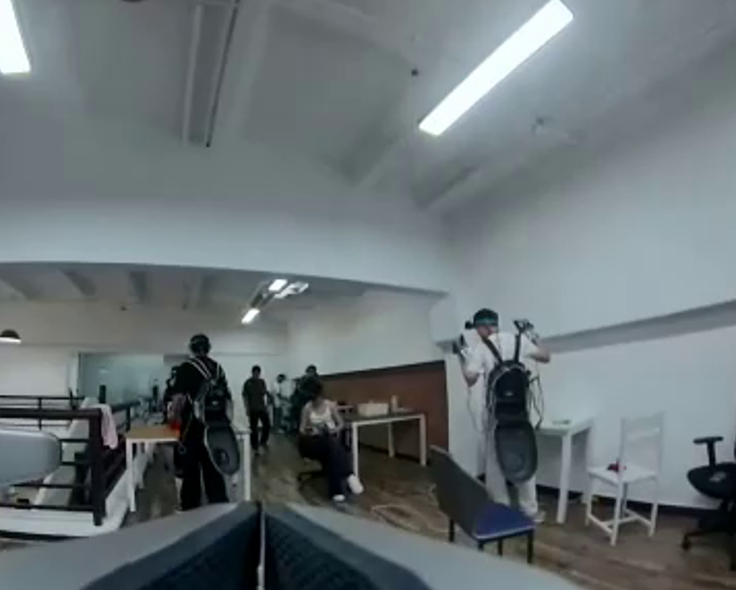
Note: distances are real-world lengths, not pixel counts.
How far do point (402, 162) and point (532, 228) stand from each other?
1522mm

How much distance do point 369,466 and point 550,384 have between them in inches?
105.20

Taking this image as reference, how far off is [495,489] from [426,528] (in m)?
0.648

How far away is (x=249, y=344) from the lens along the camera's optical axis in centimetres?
617.2

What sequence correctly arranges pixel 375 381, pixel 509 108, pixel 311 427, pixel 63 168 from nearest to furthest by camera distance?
pixel 63 168 → pixel 509 108 → pixel 311 427 → pixel 375 381

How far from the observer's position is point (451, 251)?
4.180 metres

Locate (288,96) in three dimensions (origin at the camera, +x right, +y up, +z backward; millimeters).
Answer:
(-603, 1811, -2580)

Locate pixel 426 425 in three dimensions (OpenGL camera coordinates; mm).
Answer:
(927, -1848, -4413)

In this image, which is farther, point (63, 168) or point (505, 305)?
point (505, 305)

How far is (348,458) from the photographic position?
3.006m

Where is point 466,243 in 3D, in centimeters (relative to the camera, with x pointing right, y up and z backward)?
(121.1, 63.9, -399.4)

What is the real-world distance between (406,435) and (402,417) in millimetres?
734

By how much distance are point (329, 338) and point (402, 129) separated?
15.133 ft

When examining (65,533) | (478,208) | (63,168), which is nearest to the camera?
(65,533)

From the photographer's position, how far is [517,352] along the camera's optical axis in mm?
2562

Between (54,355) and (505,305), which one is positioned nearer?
(505,305)

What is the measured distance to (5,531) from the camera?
0.764 m

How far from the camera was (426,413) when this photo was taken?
14.645ft

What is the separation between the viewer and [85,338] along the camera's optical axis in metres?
4.493

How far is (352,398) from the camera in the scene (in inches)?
238.60

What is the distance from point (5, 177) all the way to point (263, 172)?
252.5 centimetres

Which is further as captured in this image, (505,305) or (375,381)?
(375,381)

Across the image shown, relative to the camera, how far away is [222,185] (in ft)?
8.852
